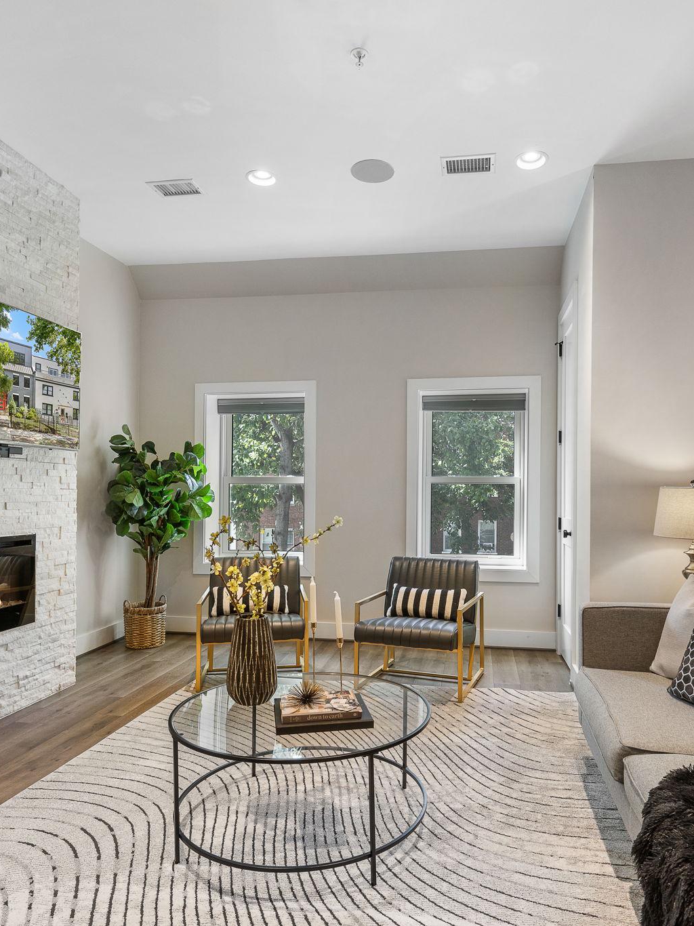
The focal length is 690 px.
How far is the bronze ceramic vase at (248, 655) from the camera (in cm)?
248.0
